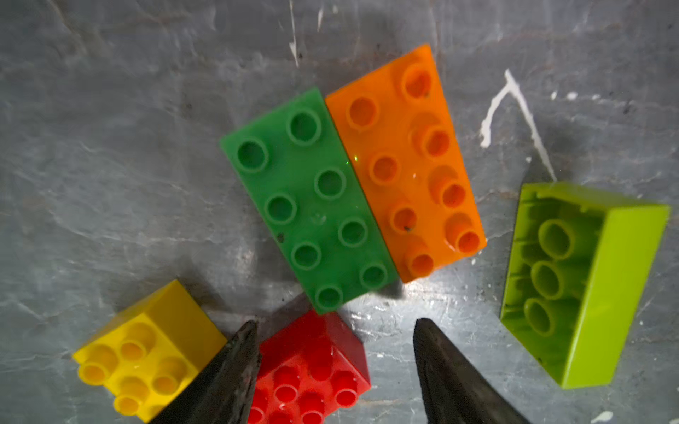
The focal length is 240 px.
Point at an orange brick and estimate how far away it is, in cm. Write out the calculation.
Pixel: (390, 113)
Edge pixels: (361, 186), (458, 147)
Size in pixels = sqrt((458 - 361)^2 + (186 - 147)^2) = 105 px
Actual size ≈ 3.0 cm
Distance from the camera = focal length * actual size / size in pixels = 240 * 3.0 / 105 = 6.9 cm
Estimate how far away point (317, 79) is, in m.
0.081
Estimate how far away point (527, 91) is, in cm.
8.7
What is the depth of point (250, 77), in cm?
7.9
